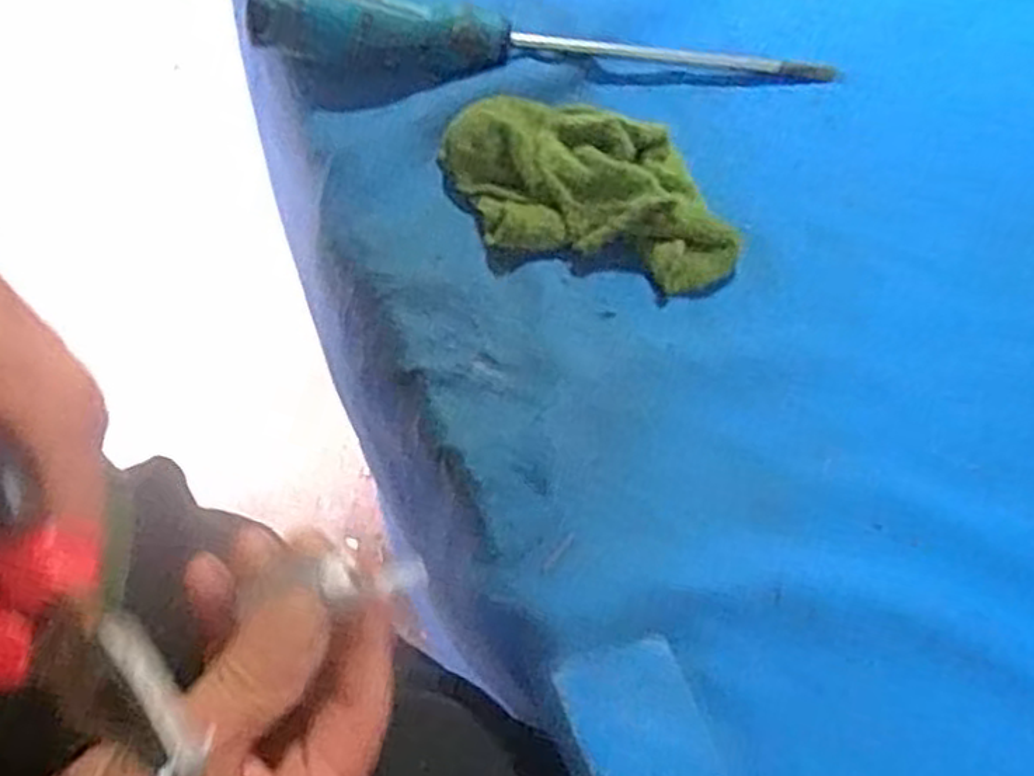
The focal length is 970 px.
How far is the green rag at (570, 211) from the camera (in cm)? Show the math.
Edges: (440, 173), (737, 232)
Physical size ~ 12.0 cm
Size in the image = sqrt((737 - 440)**2 + (232 - 173)**2) = 303 px
Depth = focal length * physical size / size in the image = 970 * 12.0 / 303 = 38.4 cm
